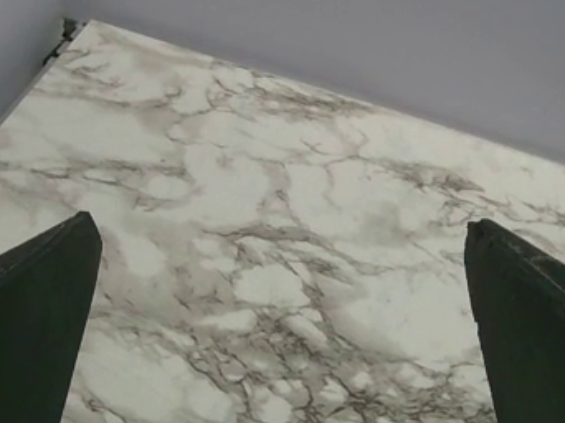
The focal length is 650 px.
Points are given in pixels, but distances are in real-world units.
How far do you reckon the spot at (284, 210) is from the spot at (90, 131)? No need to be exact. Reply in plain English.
About 19 centimetres apart.
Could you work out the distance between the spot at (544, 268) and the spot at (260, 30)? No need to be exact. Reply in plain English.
Estimated: 58 centimetres.
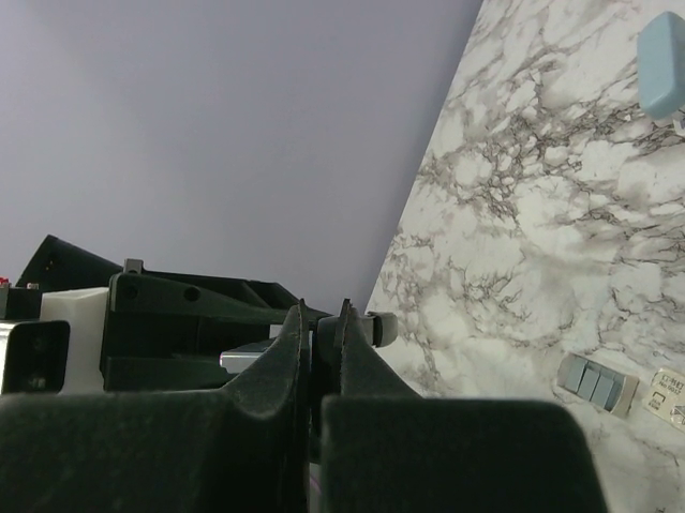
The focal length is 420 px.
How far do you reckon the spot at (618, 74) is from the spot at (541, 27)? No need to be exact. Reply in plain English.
About 21 centimetres apart.
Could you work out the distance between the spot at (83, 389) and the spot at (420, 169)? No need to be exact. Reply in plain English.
Estimated: 70 centimetres.
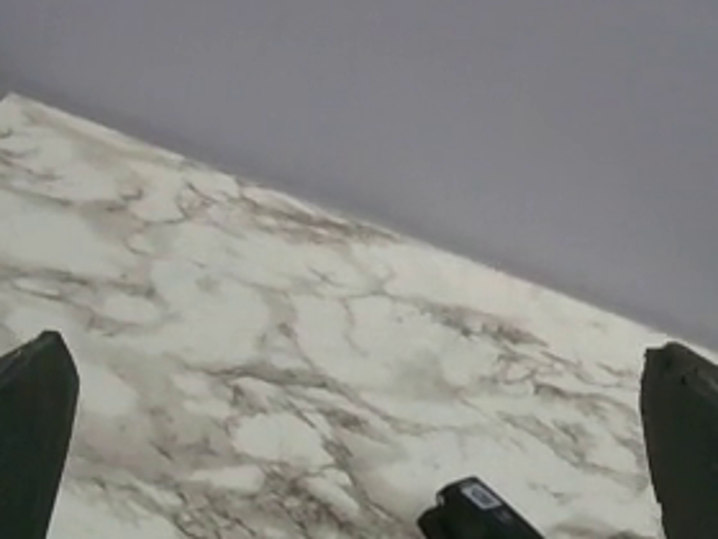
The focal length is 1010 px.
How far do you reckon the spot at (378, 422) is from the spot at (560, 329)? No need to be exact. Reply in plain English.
About 21 centimetres apart.
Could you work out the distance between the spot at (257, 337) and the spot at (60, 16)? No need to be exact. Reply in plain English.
Estimated: 29 centimetres.
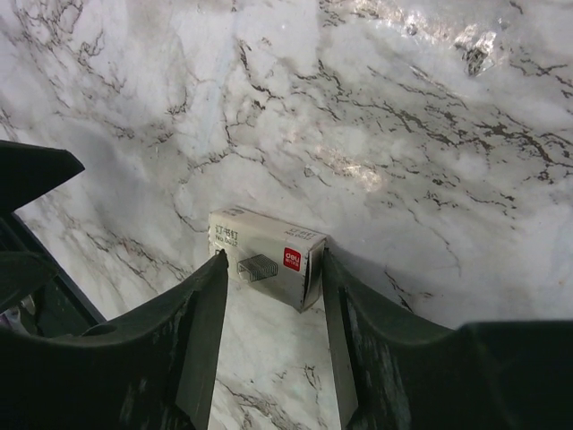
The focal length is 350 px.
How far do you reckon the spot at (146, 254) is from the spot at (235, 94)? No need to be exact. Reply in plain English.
About 13 centimetres apart.
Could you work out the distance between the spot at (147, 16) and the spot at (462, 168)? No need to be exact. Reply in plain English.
Estimated: 17 centimetres.
